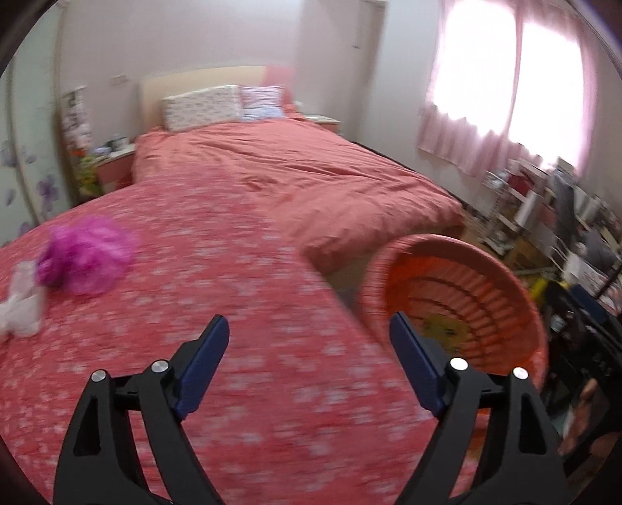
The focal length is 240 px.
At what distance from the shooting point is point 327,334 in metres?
0.186

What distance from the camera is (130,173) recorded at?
1.467 metres

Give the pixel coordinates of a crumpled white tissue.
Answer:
(21, 307)

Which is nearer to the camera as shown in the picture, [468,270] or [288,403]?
[288,403]

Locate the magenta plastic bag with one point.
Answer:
[88, 258]

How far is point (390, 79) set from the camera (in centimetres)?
220.5

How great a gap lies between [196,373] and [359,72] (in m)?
3.366

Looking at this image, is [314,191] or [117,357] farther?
[314,191]

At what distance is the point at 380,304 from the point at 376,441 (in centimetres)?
13.4

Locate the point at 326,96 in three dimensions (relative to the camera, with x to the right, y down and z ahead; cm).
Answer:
(19.2, -188.3, 242.2)

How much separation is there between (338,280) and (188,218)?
543mm

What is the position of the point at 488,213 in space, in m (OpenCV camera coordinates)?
(1.693, -0.390, 1.804)

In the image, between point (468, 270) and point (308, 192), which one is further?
point (308, 192)

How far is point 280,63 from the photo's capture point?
6.217 feet

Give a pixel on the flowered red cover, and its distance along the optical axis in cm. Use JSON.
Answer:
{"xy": [233, 311], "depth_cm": 19.3}

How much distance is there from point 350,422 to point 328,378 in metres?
0.038

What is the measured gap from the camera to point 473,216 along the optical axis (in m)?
1.917

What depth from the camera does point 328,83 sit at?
2319 mm

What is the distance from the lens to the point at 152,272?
0.211m

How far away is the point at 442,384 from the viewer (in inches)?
2.44
